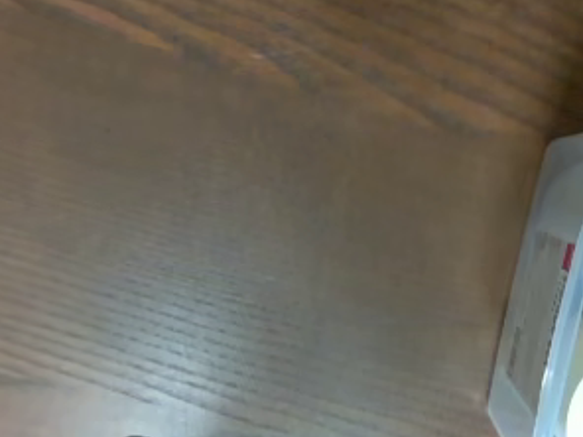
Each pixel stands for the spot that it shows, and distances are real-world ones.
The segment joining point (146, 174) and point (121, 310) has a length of 7.2 cm.
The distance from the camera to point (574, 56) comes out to 32.9 cm.
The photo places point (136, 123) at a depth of 33.2 cm.
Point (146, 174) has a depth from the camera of 33.5 cm.
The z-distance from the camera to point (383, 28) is 32.7 cm.
